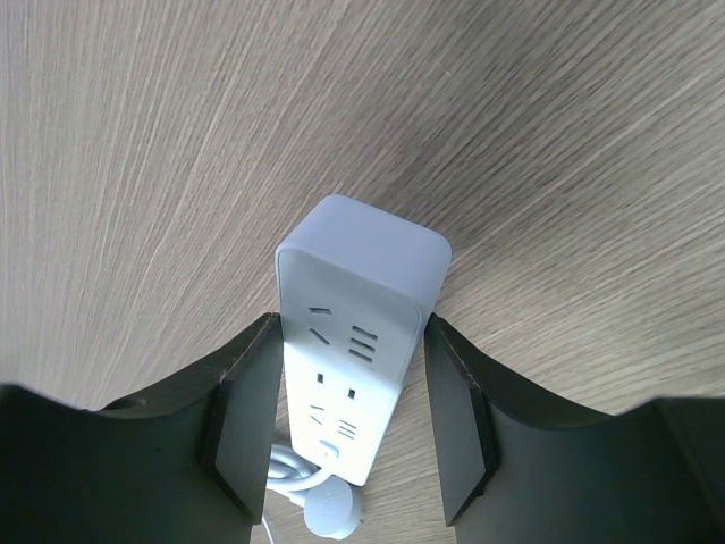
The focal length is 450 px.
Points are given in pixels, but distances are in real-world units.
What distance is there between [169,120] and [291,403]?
0.166m

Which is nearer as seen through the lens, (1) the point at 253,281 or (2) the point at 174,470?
(2) the point at 174,470

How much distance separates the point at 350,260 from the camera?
114 millimetres

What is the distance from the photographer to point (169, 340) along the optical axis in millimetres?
351

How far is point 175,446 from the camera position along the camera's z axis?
0.202 ft

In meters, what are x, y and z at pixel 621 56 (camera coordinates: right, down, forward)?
(0.074, -0.061, 0.125)

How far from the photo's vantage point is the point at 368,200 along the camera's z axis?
19.2 cm

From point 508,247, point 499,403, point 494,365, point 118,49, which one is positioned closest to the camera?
point 499,403

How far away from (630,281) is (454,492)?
0.100 m

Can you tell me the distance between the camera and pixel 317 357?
143mm

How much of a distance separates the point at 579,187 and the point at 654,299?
46mm

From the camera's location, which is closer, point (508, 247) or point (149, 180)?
point (508, 247)

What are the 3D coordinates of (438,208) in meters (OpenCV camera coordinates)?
(0.030, -0.025, 0.177)

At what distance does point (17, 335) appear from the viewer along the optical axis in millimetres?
573

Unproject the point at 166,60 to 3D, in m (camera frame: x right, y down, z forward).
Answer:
(-0.098, -0.105, 0.219)

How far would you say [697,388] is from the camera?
154mm

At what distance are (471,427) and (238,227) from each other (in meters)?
0.194

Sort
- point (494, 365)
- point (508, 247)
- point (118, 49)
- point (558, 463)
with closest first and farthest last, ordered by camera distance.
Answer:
point (558, 463)
point (494, 365)
point (508, 247)
point (118, 49)

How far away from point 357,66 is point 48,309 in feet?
1.520

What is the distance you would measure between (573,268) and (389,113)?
0.089m

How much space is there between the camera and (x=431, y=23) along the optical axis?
0.147 meters

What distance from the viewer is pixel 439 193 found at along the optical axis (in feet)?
0.569

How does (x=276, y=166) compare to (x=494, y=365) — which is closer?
(x=494, y=365)
